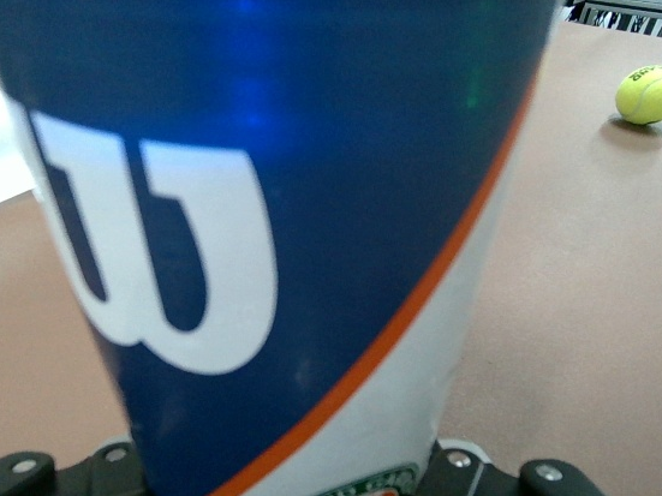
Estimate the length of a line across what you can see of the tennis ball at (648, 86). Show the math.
Physical size ≈ 6.2 cm
Endpoints: (644, 68), (657, 120)
Size in the image = sqrt((657 - 644)^2 + (120 - 68)^2) = 54 px
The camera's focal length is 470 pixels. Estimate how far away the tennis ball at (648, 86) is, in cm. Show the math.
Distance from the camera = focal length * physical size / size in the image = 470 * 6.2 / 54 = 54.0 cm
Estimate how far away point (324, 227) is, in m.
0.058
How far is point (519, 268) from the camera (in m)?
0.337
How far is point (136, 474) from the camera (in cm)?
10.4
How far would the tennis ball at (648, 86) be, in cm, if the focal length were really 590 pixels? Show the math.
Distance from the camera = focal length * physical size / size in the image = 590 * 6.2 / 54 = 67.7 cm
